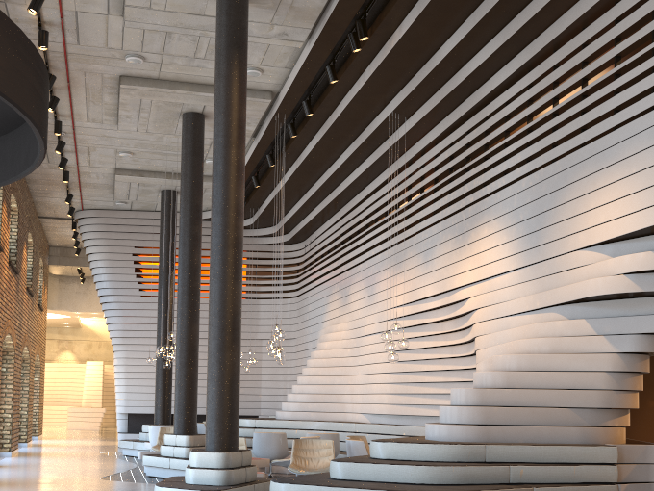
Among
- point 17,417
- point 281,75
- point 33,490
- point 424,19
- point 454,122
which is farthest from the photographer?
point 17,417

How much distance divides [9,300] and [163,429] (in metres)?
4.05

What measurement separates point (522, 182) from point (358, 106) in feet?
12.7

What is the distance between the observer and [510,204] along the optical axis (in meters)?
10.4

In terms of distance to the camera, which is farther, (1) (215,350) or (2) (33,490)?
(2) (33,490)

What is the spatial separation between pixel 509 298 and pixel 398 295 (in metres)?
3.99

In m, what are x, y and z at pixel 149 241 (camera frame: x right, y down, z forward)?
(-4.62, -0.10, 22.15)

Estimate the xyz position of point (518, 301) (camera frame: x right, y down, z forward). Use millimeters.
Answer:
(2226, 657, 9872)

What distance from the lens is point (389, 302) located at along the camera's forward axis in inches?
570

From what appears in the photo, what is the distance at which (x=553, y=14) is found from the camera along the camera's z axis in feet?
30.8

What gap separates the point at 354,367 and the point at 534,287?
700 cm

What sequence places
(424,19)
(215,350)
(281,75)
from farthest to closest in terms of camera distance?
(281,75)
(424,19)
(215,350)

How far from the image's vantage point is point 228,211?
9617mm

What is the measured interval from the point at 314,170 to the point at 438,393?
557 centimetres

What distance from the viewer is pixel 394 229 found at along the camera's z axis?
571 inches

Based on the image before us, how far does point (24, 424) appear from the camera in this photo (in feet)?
69.5

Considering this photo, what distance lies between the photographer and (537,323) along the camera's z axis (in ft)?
31.0

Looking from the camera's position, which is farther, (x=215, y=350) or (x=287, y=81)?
(x=287, y=81)

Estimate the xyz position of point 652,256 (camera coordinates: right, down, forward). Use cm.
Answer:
(296, 11, 780)

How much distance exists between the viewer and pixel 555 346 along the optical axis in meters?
8.63

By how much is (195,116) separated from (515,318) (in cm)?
683

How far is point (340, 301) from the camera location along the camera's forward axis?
57.4ft

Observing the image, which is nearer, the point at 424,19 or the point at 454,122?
the point at 424,19
